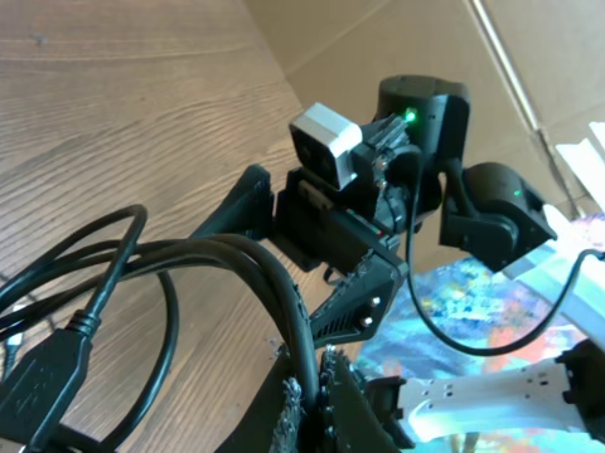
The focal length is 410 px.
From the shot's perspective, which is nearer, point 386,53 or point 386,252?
point 386,252

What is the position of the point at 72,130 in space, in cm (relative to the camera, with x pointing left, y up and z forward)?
(26.5, 11.1, 47.9)

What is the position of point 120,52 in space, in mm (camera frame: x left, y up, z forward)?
(255, 245, 580)

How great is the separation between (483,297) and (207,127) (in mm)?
799

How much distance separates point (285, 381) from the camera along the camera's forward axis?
0.075 metres

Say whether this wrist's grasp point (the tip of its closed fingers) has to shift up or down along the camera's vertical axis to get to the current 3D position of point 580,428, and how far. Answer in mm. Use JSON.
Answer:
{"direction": "down", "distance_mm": 162}

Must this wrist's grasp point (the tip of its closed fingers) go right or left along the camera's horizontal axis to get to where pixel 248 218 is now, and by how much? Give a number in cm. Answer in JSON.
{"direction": "left", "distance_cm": 4.2}

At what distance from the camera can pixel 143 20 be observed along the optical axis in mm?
642

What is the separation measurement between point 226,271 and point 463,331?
2.543ft

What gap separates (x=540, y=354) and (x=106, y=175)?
1025mm

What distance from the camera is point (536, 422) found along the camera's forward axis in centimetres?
41.1

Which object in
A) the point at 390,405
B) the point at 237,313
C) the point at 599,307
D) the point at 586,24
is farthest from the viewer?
the point at 586,24

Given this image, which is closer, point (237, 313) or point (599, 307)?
point (599, 307)

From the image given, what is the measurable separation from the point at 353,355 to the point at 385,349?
0.491 metres

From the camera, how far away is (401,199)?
310 millimetres

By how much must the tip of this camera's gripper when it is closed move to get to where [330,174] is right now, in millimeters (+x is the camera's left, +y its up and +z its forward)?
(-15, 66, 158)

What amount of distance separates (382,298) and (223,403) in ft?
1.132

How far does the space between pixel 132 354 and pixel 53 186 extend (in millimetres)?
196

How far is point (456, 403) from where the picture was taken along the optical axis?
46.4 centimetres

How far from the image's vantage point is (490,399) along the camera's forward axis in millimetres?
443

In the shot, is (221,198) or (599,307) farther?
(221,198)

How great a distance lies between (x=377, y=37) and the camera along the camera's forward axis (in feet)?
2.856

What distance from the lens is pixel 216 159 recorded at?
0.666 metres

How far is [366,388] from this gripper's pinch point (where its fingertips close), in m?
0.506

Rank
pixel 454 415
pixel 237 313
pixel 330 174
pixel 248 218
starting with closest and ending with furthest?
pixel 330 174 < pixel 248 218 < pixel 454 415 < pixel 237 313

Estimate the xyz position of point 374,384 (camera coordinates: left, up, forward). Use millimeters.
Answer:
(-99, -214, 552)

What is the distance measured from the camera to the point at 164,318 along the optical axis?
1.600ft
